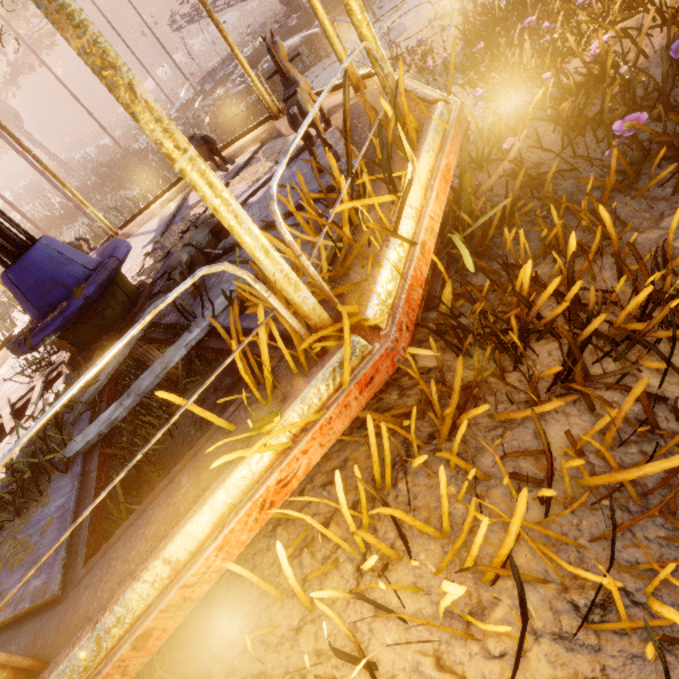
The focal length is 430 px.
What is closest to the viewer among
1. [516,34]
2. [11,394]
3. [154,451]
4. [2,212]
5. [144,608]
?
[144,608]

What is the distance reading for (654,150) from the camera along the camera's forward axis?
10.5ft

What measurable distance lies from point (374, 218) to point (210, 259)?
209 cm

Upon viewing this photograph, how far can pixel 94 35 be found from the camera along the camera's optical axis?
1228mm

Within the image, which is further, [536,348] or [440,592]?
[536,348]

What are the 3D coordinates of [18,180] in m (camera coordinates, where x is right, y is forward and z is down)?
(-41.76, 54.32, -20.48)

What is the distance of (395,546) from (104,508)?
1.88m

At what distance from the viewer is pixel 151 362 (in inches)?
196

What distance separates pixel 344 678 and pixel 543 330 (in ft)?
6.31

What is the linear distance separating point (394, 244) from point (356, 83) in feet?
10.8

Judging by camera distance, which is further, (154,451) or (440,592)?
(154,451)

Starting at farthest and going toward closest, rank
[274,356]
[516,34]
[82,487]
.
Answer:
[516,34], [82,487], [274,356]

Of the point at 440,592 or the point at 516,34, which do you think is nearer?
the point at 440,592

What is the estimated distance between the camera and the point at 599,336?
2.18m

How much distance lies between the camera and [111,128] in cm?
5252

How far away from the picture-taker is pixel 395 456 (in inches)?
81.7

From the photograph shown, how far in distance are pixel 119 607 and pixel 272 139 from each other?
232 inches

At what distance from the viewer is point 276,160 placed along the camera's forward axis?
5030 millimetres

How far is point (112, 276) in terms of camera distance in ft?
13.2

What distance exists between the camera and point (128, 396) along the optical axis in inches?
119

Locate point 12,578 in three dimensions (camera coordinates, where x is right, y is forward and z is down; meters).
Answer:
(-1.89, 2.30, 1.38)

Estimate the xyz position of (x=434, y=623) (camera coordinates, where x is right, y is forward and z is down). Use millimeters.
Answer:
(295, 1313, 895)

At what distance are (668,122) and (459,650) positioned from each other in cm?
377
